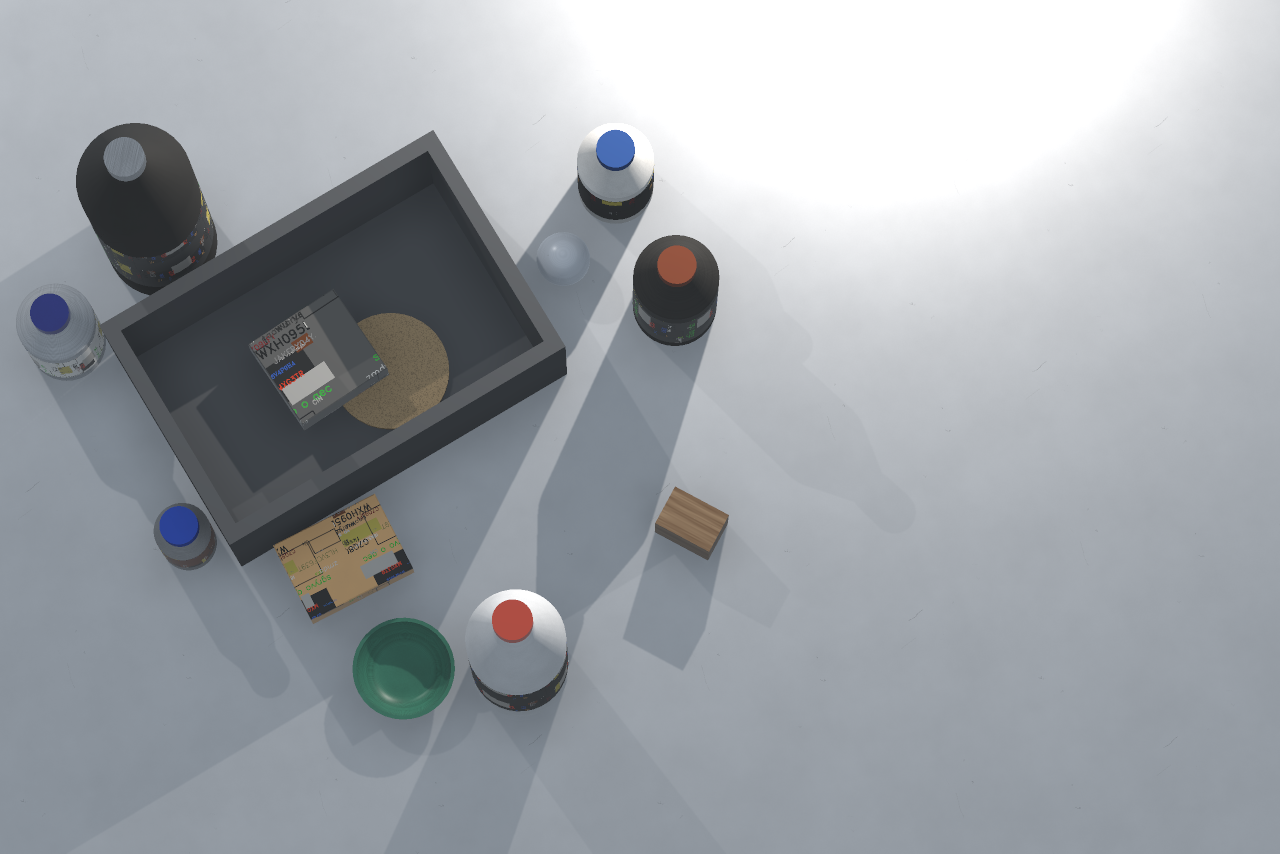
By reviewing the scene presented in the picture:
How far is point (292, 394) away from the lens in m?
3.909

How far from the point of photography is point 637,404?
3946 millimetres

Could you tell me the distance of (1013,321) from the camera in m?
3.959

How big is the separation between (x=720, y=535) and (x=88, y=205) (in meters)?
0.572

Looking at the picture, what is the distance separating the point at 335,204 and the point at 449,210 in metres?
0.146

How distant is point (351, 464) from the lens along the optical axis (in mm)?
3816

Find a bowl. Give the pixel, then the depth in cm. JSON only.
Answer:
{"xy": [403, 668], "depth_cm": 390.6}

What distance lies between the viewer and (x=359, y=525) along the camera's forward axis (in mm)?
3902

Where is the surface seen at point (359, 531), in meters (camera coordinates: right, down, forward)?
(-0.220, 0.082, 3.901)

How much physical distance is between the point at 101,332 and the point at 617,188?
0.425 meters

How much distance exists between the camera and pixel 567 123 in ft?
13.072

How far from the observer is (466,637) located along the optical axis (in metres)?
3.725

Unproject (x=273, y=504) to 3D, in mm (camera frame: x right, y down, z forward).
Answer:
(-281, 59, 3811)

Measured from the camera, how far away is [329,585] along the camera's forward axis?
389.4 cm

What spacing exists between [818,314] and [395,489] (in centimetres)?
36.5
